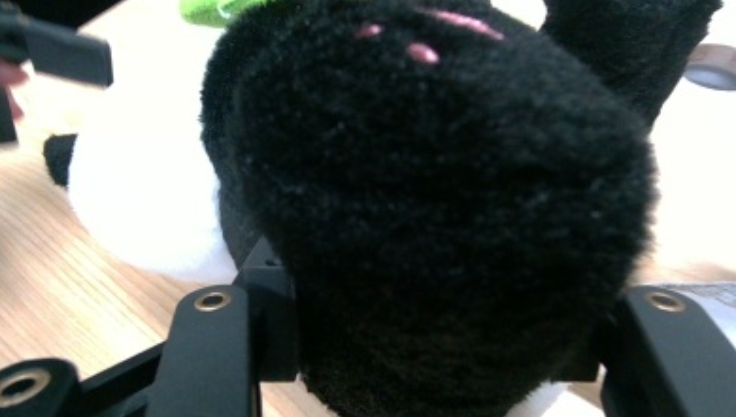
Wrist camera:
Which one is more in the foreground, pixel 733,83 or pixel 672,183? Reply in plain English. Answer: Between pixel 672,183 and pixel 733,83, the nearer to the camera turns out to be pixel 672,183.
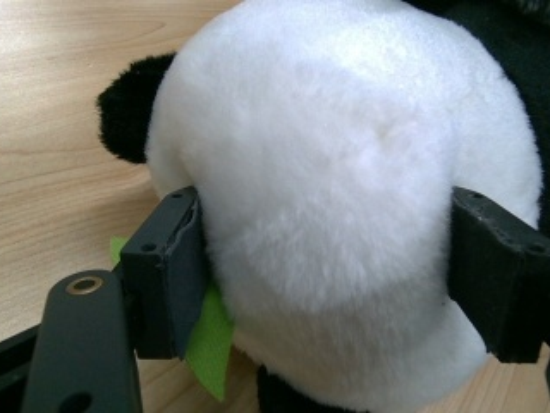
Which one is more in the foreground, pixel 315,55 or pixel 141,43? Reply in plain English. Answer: Between pixel 141,43 and pixel 315,55, the nearer to the camera turns out to be pixel 315,55.
